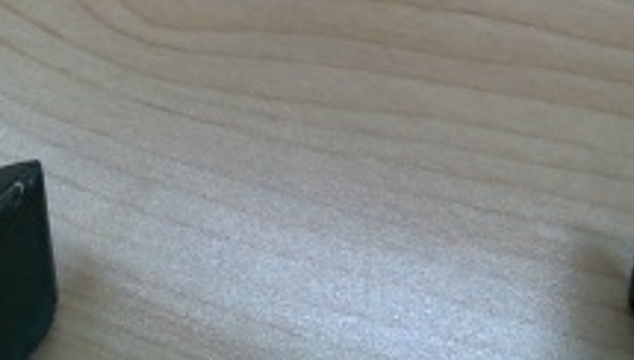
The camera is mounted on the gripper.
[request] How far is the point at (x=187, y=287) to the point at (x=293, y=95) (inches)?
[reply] 1.5 in
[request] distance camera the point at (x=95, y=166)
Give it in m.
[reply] 0.109 m
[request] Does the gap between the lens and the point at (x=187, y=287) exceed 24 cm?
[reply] No
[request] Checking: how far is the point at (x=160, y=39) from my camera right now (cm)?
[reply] 12.1 cm
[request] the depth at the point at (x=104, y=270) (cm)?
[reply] 10.2 cm
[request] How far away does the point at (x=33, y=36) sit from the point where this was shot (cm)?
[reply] 12.0 cm
